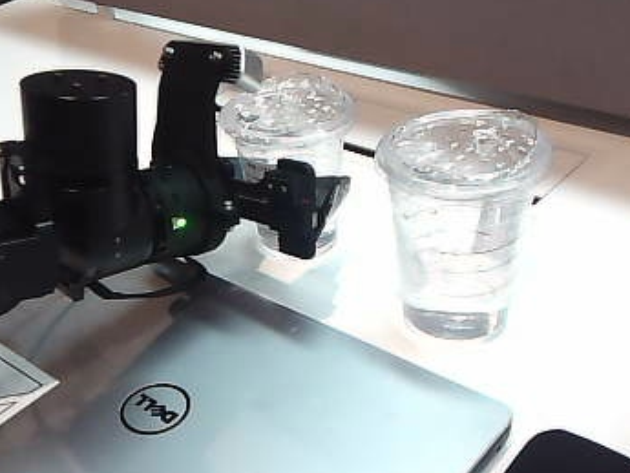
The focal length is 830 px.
> Please report the distance between the lens and the laptop located at column 210, row 461. In cm, please. Return JSON.
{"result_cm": 42.8}
> Please report the distance between the lens and point column 97, row 234. In cm, please. Return JSON.
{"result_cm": 44.3}
> Please report the distance between the lens and point column 114, row 287. In cm, please. Return JSON.
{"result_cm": 55.5}
